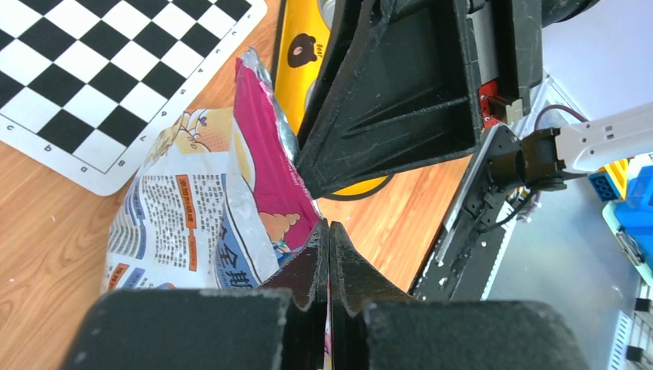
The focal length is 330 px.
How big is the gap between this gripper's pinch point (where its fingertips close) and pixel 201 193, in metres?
0.11

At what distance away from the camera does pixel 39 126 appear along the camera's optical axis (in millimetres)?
341

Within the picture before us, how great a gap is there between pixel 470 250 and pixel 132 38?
564 millimetres

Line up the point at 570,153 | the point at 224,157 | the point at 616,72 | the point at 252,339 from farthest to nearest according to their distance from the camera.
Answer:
the point at 616,72 → the point at 570,153 → the point at 224,157 → the point at 252,339

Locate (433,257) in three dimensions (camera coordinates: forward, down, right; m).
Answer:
(0.519, 0.107, 0.158)

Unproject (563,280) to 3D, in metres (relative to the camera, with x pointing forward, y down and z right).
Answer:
(0.629, 0.175, 0.441)

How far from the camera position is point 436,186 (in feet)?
1.79

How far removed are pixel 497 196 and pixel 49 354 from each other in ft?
2.09

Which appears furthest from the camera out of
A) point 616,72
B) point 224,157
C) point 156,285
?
point 616,72

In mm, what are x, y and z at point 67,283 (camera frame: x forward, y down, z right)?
(330, 95, -266)

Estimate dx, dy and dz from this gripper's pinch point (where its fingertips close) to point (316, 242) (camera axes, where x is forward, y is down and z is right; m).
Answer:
(-0.036, 0.001, -0.004)

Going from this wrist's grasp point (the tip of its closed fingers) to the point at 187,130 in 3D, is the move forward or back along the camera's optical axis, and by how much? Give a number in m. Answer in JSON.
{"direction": "forward", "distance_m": 0.061}

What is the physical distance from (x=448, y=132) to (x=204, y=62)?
0.38 metres

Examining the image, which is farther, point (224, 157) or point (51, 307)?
point (51, 307)

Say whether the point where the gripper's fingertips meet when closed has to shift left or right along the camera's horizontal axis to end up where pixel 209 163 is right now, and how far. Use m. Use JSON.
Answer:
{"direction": "left", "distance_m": 0.075}

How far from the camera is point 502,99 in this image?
12.5 cm

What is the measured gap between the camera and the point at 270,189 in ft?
0.49

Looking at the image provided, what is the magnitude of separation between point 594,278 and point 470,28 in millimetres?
778

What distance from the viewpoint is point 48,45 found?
35.6 centimetres

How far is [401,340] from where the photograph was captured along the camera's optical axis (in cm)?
3.2

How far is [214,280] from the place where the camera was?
22.2 centimetres

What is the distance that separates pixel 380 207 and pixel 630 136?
0.32m

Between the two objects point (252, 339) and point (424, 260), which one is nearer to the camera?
point (252, 339)

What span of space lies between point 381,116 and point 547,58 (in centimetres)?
76.4

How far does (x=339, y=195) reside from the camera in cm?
46.7

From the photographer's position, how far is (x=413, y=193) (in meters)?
0.52

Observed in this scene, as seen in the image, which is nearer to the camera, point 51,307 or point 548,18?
point 548,18
